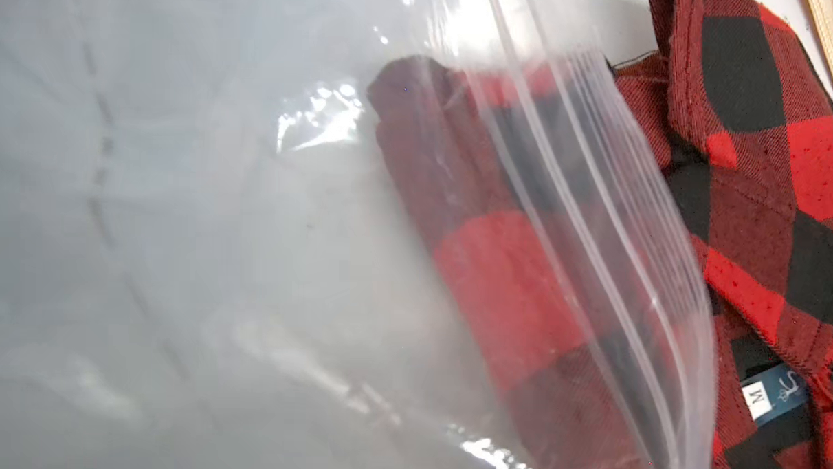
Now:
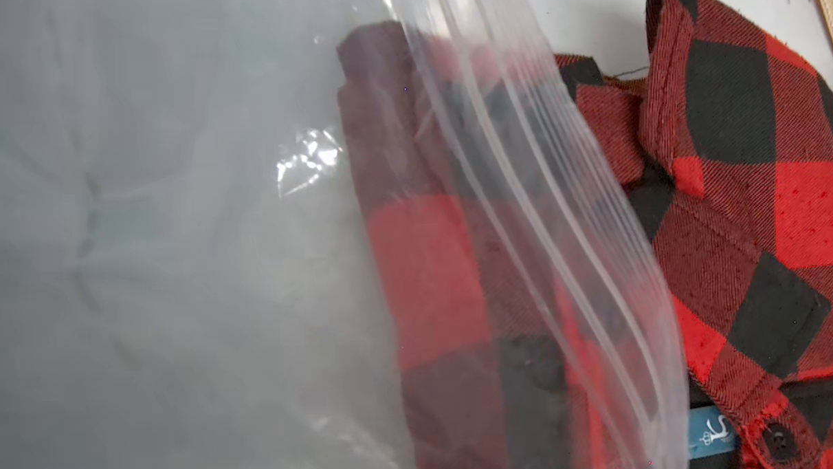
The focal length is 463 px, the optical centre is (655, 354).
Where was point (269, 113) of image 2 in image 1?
[306, 27]
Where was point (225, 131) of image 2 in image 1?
[258, 36]
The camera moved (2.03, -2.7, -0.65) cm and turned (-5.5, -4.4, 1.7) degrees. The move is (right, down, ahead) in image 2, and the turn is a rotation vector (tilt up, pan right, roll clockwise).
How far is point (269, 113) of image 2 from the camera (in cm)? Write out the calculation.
Match in image 1: (306, 27)
Lens distortion: small, but non-square pixels can throw off triangulation
Estimated depth ≈ 12.4 cm
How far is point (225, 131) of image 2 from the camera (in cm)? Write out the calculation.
Match in image 1: (258, 36)
Lens distortion: small, but non-square pixels can throw off triangulation
Estimated depth ≈ 12.0 cm
